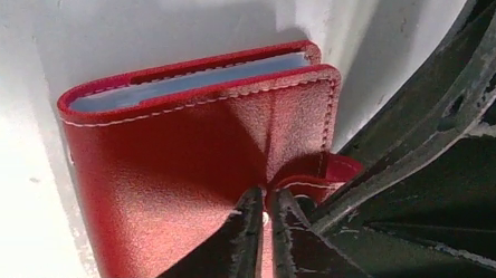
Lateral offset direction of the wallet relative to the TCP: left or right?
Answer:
left
